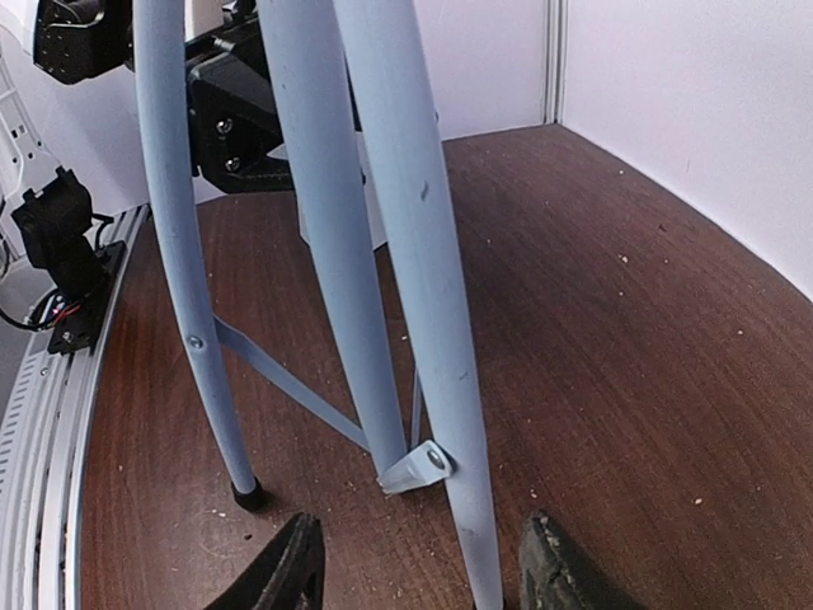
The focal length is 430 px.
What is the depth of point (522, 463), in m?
0.257
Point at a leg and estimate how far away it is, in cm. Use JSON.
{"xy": [407, 254], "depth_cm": 8.1}
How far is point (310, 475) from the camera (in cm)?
26.1
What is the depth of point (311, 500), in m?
0.247
